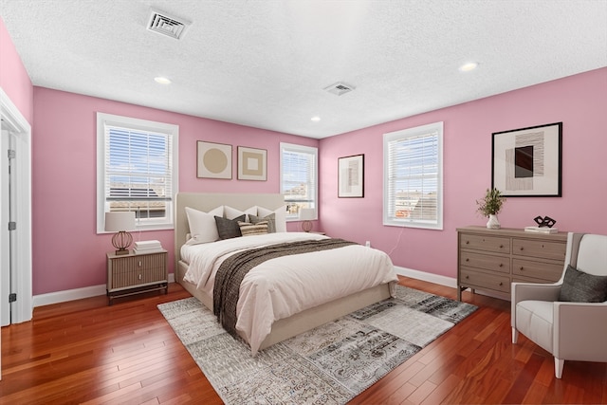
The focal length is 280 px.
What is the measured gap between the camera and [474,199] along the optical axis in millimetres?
3910

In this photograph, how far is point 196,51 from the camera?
2.60m

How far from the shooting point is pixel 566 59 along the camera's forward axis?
2.72m

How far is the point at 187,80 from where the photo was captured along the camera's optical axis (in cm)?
321

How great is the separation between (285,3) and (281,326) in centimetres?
254

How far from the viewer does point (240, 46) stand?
251 centimetres

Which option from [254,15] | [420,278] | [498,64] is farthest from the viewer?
[420,278]

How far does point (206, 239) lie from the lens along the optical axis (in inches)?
158

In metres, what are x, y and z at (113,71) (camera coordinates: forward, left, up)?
(2.99, 2.01, 1.38)

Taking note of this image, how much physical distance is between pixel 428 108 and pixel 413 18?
234cm

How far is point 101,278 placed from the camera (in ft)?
12.4

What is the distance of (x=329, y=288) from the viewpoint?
2762 mm

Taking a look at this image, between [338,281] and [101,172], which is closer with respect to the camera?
[338,281]

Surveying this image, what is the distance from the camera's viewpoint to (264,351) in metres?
2.38

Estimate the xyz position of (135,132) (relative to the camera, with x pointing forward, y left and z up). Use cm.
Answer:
(409, 243, 101)

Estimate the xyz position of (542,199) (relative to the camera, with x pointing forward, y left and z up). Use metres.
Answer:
(3.33, -2.81, 0.03)

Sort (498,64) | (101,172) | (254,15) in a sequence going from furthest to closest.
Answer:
(101,172), (498,64), (254,15)

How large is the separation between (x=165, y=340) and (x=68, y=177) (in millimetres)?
2534

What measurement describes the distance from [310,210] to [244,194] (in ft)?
4.55

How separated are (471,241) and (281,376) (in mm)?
2719

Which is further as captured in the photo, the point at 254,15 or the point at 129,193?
the point at 129,193

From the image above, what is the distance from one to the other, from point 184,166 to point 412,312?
382cm
